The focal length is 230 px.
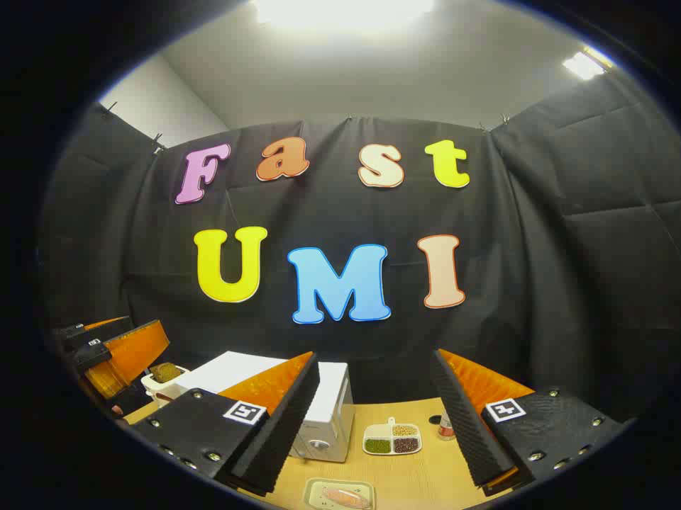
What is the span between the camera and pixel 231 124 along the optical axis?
6.164ft

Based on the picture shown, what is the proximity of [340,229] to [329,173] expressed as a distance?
0.263m

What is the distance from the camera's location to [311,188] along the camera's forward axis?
2.736 ft

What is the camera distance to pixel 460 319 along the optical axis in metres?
0.716

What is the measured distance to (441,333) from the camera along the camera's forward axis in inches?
28.61

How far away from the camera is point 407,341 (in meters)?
0.737

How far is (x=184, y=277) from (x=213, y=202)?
0.376m

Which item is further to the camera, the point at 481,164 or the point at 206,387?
the point at 481,164

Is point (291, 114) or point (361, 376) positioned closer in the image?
point (361, 376)

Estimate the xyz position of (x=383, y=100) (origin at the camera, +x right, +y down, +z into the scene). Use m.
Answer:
(0.314, -1.582, 1.563)

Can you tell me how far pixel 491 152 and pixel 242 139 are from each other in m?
1.141

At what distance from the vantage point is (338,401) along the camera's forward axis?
401 millimetres

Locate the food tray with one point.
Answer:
[338, 495]

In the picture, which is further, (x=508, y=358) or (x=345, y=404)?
(x=508, y=358)

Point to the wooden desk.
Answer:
[415, 474]

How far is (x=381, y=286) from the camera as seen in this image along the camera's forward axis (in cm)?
76.9

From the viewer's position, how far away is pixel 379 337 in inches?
29.44

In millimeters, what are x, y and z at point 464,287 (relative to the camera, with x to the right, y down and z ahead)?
(453, 135, 731)

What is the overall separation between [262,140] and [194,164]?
37.7cm
